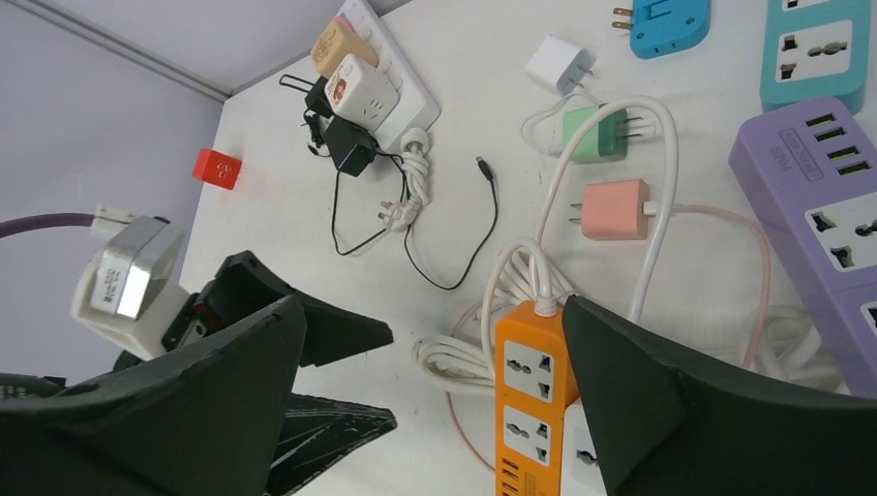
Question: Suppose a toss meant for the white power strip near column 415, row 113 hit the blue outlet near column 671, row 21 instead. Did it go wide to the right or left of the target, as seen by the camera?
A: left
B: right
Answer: B

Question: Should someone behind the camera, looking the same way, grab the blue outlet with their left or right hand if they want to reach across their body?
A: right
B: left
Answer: B

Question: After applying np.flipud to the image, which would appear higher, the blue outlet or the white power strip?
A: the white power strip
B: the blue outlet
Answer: A

